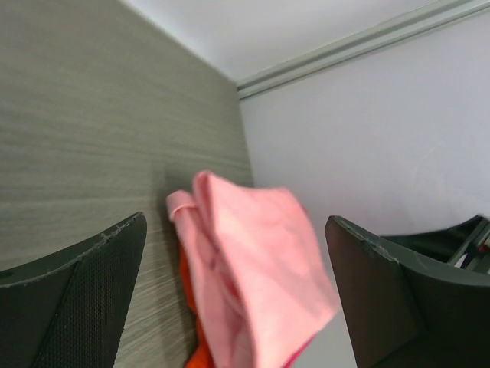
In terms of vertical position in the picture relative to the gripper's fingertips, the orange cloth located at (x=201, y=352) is further down.
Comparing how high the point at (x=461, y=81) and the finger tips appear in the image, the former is higher.
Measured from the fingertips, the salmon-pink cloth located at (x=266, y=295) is 140 millimeters away.
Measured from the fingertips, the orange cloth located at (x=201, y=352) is 183 millimeters away.
